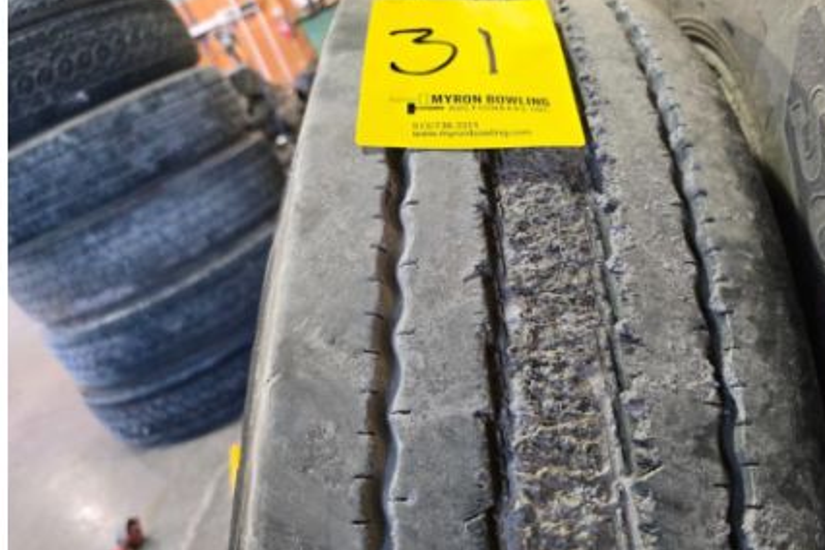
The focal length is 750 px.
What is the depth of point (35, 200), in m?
2.156
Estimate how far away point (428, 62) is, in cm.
107.3
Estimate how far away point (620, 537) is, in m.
0.805
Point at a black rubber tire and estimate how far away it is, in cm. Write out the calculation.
Pixel: (146, 235)
Endpoints: (16, 301), (279, 167)
Apparent span = sqrt((279 - 16)^2 + (301 - 167)^2) = 295 px
Physical span: about 92.0 cm
Depth = focal length * physical span / apparent span = 750 * 92.0 / 295 = 233.9 cm
